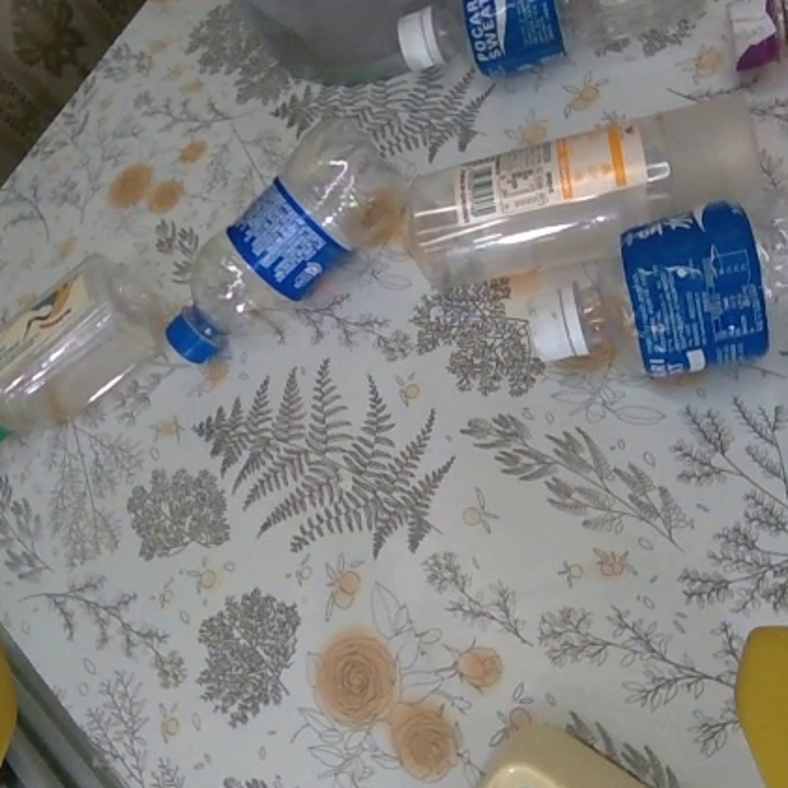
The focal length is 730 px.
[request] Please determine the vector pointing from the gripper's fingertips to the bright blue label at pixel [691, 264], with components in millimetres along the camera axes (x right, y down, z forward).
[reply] (121, -83, 181)
